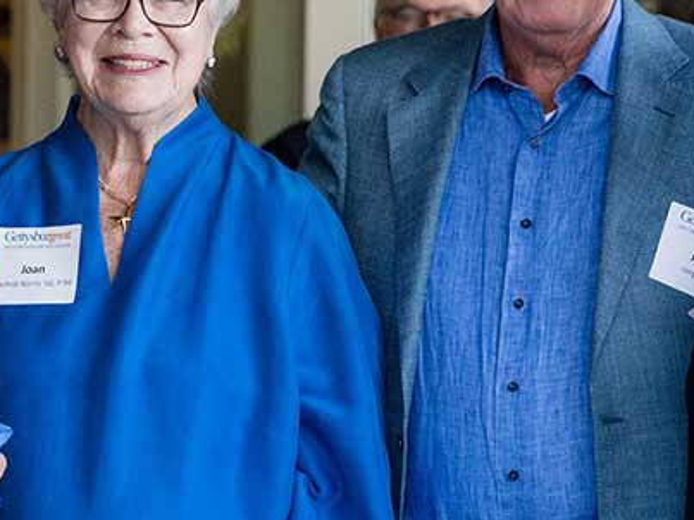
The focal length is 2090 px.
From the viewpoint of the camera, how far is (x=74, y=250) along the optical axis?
263 cm

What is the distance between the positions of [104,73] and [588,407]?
748 millimetres

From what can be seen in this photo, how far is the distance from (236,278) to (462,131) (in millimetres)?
448

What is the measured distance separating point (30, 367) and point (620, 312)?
751 mm

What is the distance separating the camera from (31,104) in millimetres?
6636

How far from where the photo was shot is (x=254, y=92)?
6.15 m

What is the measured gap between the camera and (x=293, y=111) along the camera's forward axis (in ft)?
20.2

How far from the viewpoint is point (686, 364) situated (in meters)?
2.70

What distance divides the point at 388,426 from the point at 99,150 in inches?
20.6

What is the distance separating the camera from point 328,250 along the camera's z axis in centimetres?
267

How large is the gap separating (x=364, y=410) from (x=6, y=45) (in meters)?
5.83

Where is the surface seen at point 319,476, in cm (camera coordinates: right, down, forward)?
(-3, 27, 261)

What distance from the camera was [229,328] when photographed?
259 cm

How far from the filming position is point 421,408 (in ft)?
9.05

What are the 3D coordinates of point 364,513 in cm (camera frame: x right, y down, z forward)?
(2, 31, 259)

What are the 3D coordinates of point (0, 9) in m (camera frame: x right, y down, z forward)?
(-1.48, -1.07, 8.88)

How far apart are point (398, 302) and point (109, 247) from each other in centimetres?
40

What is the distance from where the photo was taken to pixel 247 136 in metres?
6.20
